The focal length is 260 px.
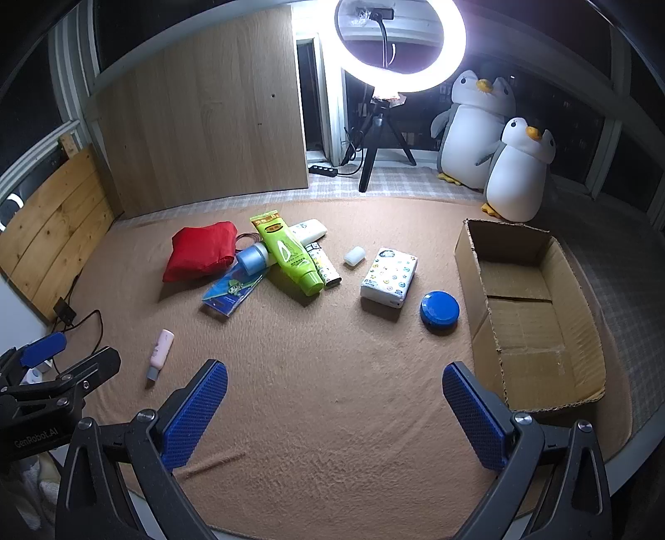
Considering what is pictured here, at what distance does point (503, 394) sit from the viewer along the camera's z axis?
173 millimetres

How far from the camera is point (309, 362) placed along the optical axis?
0.913ft

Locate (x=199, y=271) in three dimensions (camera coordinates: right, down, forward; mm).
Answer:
(-201, -25, 347)

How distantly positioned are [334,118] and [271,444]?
0.596 metres

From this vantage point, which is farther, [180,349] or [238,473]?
[180,349]

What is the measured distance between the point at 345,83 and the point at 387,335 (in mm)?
527

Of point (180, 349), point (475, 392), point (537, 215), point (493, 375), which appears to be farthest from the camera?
point (537, 215)

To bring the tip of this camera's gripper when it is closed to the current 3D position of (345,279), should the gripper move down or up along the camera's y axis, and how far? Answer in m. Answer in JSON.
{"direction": "up", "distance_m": 0.048}

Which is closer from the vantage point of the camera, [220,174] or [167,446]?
[167,446]

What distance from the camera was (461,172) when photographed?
464 millimetres

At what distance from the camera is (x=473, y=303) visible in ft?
0.897

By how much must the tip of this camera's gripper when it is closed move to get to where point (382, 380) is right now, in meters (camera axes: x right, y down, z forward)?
(0.051, 0.062, 0.129)

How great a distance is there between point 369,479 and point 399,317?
19.0 cm

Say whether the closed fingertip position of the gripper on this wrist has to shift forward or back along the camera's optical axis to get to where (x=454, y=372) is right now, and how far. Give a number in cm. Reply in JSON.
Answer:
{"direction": "back", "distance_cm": 3.1}

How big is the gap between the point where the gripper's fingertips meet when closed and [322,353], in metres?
0.160

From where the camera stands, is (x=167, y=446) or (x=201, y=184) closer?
(x=167, y=446)

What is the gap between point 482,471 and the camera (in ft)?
0.587

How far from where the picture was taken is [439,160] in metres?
0.503

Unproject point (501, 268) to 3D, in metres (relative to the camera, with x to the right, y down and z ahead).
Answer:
(0.255, -0.031, 0.330)

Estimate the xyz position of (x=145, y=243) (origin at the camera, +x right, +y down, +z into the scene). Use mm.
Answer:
(-421, -100, 456)

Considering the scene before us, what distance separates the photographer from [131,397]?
247 mm

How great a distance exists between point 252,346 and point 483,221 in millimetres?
350

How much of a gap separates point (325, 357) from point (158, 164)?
58.7 cm

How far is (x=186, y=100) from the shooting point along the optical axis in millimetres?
366

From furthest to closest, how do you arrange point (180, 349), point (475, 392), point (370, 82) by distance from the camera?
point (370, 82), point (180, 349), point (475, 392)

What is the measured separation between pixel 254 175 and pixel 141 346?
1.309 ft

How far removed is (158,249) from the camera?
0.433 meters
